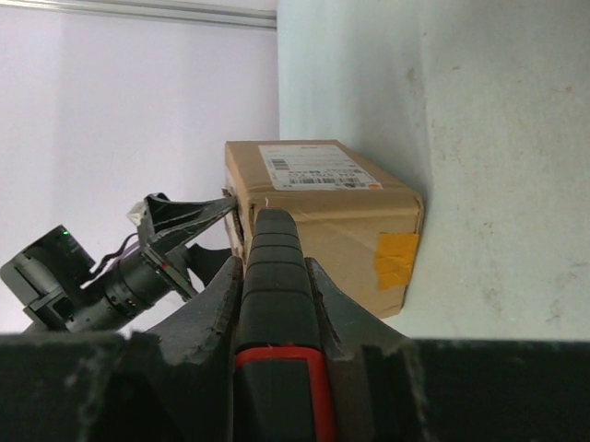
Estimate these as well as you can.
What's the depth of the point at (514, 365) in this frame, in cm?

3.4 centimetres.

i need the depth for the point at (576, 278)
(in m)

0.165 metres.

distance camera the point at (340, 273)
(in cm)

27.2 centimetres.

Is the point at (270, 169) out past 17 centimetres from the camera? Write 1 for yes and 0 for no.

1

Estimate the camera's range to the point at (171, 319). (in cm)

9.2 centimetres.

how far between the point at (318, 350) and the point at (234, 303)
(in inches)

1.3 inches.

